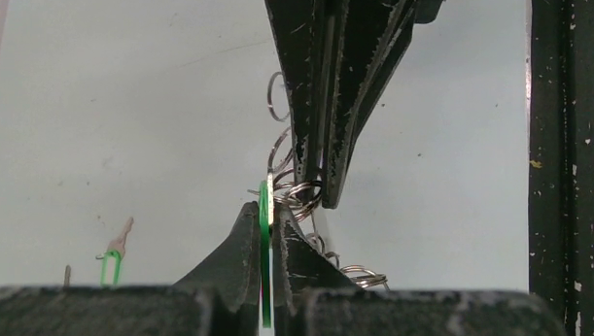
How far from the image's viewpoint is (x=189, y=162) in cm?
42.8

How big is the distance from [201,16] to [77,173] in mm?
243

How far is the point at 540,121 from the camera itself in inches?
12.14

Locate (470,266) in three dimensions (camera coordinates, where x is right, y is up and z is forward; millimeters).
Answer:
(125, -71, 311)

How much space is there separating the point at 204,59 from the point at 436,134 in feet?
0.82

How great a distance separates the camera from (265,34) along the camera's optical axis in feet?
1.36

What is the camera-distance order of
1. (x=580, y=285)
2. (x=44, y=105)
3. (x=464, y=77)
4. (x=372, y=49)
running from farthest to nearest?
(x=44, y=105) → (x=464, y=77) → (x=580, y=285) → (x=372, y=49)

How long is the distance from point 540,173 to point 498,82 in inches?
2.90

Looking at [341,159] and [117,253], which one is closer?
[341,159]

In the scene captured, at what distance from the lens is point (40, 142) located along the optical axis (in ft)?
1.76

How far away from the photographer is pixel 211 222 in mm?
406

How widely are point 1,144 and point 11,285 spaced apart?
0.659 ft

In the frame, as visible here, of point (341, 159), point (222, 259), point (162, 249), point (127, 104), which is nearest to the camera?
point (222, 259)

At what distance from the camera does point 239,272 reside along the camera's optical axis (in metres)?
0.08

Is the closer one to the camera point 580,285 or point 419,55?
point 580,285

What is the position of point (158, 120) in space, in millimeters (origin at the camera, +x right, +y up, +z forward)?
(-153, 52, 455)

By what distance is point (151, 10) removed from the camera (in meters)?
0.49

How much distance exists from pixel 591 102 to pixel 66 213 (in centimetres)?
53.0

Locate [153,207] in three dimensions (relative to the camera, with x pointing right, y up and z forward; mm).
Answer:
(-154, -42, 440)

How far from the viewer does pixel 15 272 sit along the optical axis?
1.699 feet

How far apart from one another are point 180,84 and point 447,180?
290 mm

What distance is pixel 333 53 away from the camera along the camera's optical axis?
0.12 meters

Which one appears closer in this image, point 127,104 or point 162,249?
point 162,249
